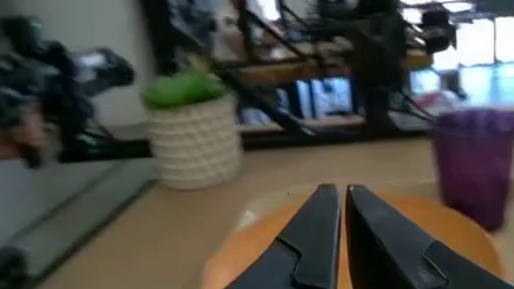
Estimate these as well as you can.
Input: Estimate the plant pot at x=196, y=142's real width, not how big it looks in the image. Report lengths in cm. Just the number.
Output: 13.3
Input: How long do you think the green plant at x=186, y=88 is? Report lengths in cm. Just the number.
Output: 11.9
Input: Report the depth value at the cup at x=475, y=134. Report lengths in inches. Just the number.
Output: 16.5
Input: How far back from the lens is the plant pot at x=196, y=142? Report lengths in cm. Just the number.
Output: 64.7
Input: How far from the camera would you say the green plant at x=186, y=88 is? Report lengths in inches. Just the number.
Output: 25.7
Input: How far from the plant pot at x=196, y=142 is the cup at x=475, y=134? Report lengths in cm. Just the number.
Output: 40.1
